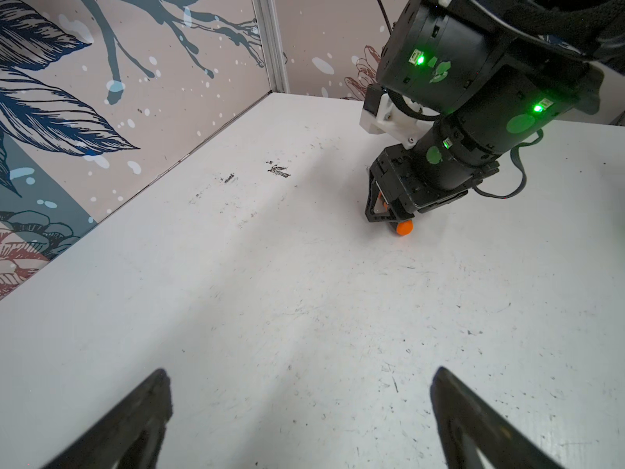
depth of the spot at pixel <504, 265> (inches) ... 11.8
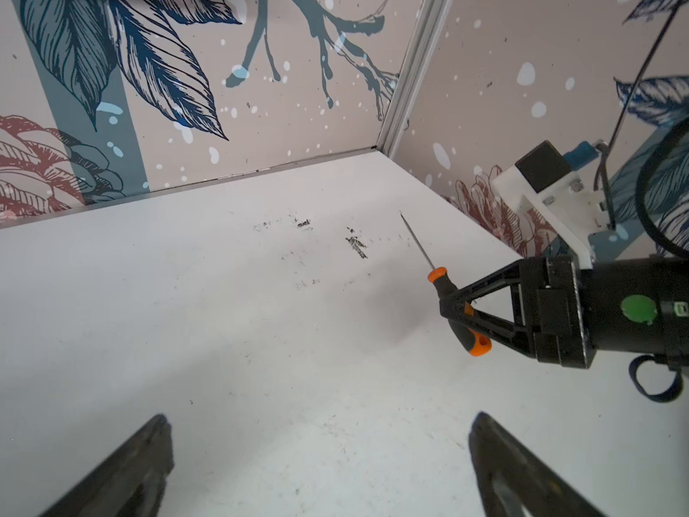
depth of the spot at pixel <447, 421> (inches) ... 13.0
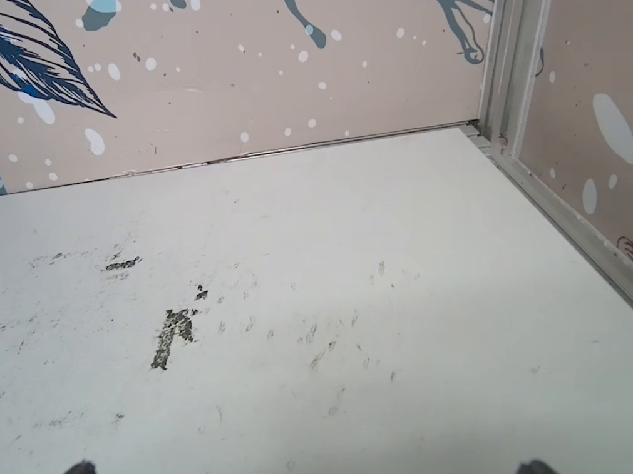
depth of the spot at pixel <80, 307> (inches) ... 11.7
